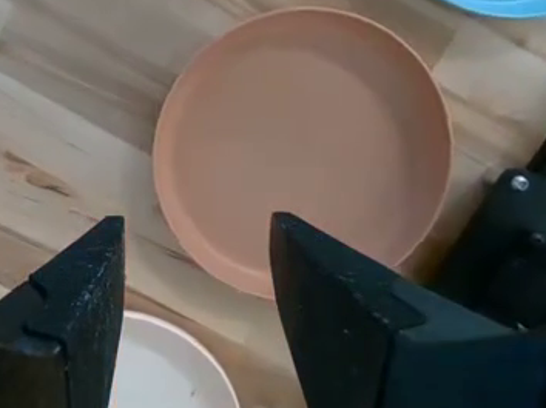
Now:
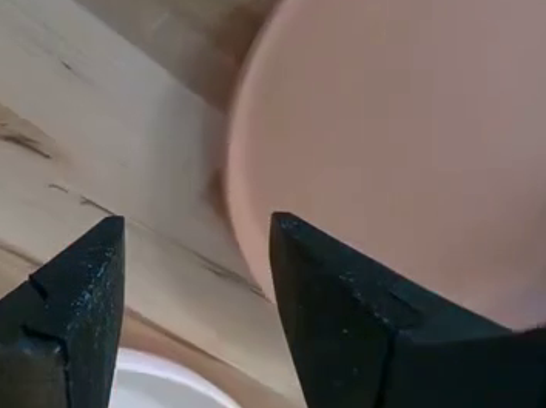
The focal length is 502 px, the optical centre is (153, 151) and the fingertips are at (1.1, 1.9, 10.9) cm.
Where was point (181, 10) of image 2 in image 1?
[129, 109]
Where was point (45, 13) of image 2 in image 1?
[58, 120]
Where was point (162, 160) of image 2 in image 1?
[129, 190]
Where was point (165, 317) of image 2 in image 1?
[149, 289]
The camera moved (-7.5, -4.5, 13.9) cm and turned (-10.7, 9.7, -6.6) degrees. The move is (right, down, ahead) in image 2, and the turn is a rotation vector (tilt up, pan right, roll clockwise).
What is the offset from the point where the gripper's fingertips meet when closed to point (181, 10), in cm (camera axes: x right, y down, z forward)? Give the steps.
Same point in image 1: (129, 109)
Lens distortion: small
With the camera's turn undone = (129, 109) rotated by (10.7, -9.7, 6.6) degrees = (51, 2)
Parallax in x = 51 - 181 = -130 px
Pixels from centre = 51 - 153 = -102 px
Depth = (focal length × move right - pixels from centre × move ahead) / parallax = (502 × (-7.5) - (-102) × 13.9) / (-130) = (-3765 - (-1417.8)) / (-130) = -2347.2 / (-130) = 18.1 cm
Right of the camera = (x - centre x) × depth / focal length = (181 - 153) × 18.1 / 502 = 1.0 cm
Down from the camera = (y - centre y) × depth / focal length = (10 - 151) × 18.1 / 502 = -5.1 cm
Offset = (right, down, depth) - fingertips = (1.0, -5.1, 18.1) - (1.1, 1.9, 10.9) = (-0.1, -7.0, 7.2) cm
Between the fingers? no
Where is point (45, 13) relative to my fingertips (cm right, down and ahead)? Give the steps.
Same point in image 1: (58, 120)
Lens distortion: small
With the camera's turn undone = (58, 120) rotated by (10.7, -9.7, 6.6) degrees = (-28, 3)
Parallax in x = -28 - 45 = -73 px
Pixels from centre = -28 - 153 = -181 px
Depth = (focal length × move right - pixels from centre × move ahead) / parallax = (502 × (-7.5) - (-181) × 13.9) / (-73) = (-3765 - (-2515.9)) / (-73) = -1249.1 / (-73) = 17.1 cm
Right of the camera = (x - centre x) × depth / focal length = (45 - 153) × 17.1 / 502 = -3.7 cm
Down from the camera = (y - centre y) × depth / focal length = (13 - 151) × 17.1 / 502 = -4.7 cm
Offset = (right, down, depth) - fingertips = (-3.7, -4.7, 17.1) - (1.1, 1.9, 10.9) = (-4.8, -6.6, 6.2) cm
Between the fingers? no
